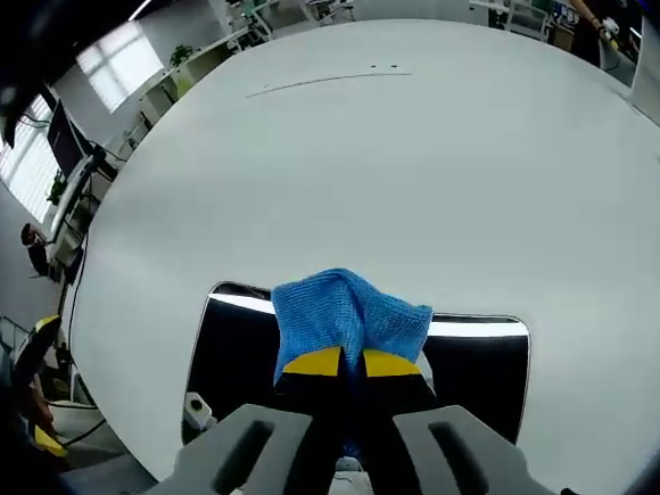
which one is more distant the spot at (501,208) or the blue cleaning cloth seen at (348,314)
the spot at (501,208)
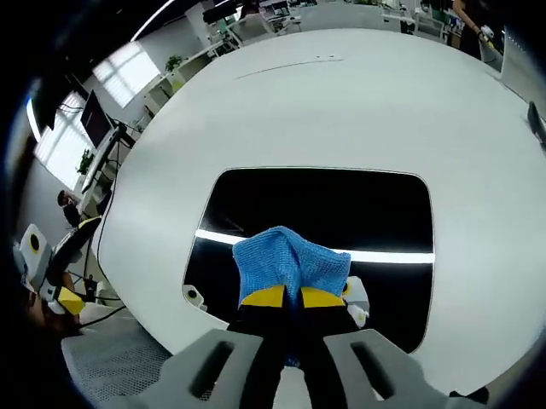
which one is more distant the spot at (151,253) or the spot at (334,280)
the spot at (151,253)
